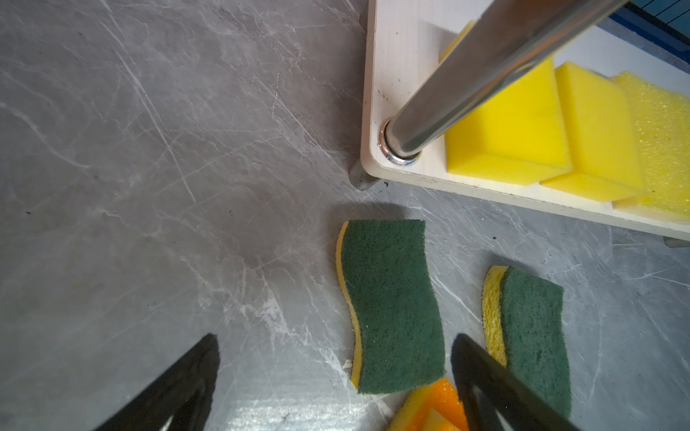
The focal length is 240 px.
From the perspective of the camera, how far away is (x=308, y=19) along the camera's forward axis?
0.759ft

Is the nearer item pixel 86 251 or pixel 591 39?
pixel 86 251

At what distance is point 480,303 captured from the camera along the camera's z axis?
0.742 feet

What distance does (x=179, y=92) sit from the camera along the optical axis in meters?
0.185

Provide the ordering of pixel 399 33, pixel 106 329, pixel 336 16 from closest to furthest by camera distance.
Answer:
pixel 106 329
pixel 399 33
pixel 336 16

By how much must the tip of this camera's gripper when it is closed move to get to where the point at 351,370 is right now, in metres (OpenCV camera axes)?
(0.012, 0.062, 0.088)

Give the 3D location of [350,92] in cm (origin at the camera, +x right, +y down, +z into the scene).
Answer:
(1.3, -10.5, 22.9)

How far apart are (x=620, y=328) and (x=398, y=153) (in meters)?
0.348

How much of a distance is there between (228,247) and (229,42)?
161 millimetres

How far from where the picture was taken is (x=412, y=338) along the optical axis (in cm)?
17.3

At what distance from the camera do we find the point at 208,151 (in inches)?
7.18

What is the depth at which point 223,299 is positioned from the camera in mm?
167

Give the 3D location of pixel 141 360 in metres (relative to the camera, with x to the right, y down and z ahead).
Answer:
(-0.120, 0.086, 0.148)

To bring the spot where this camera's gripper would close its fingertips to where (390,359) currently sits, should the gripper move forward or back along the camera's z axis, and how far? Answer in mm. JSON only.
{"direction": "forward", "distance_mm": 72}

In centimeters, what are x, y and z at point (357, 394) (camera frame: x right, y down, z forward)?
(1.6, 12.8, 18.0)

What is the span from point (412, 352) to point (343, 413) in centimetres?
6.6

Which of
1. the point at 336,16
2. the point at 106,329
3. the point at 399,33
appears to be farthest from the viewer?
the point at 336,16

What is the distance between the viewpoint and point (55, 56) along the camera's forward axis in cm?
16.6

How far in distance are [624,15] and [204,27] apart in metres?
0.674

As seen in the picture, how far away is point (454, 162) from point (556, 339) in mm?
187

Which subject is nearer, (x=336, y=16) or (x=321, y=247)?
(x=321, y=247)

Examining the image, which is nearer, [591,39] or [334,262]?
[334,262]

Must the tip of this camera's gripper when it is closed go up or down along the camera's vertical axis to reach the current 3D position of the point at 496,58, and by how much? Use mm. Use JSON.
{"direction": "up", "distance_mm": 100}

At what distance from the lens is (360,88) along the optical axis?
9.20 inches

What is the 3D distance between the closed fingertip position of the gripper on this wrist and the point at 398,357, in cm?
9.7

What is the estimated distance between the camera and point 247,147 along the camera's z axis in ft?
0.628

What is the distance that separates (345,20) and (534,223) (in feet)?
0.937
